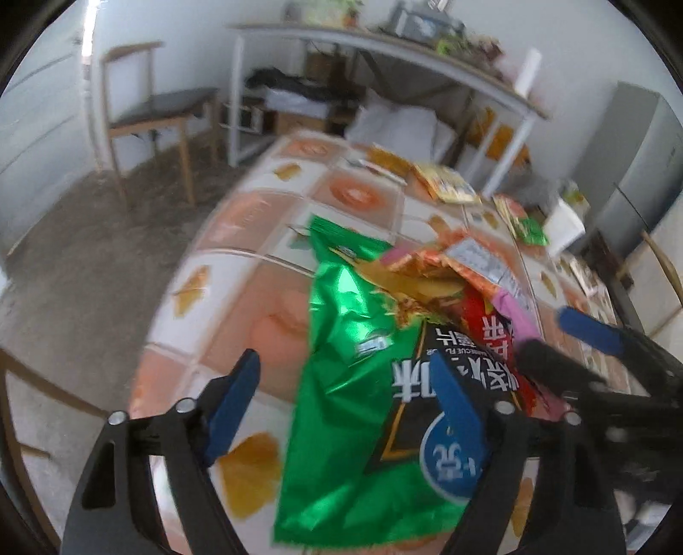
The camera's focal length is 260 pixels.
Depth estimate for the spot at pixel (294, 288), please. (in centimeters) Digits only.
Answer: 19.4
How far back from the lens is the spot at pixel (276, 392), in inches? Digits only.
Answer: 5.6
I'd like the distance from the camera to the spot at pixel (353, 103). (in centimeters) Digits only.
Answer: 101.9
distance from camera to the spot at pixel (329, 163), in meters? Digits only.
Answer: 0.338
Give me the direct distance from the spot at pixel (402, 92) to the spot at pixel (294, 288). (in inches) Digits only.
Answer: 70.9
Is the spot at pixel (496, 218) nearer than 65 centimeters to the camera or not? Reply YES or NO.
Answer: YES.
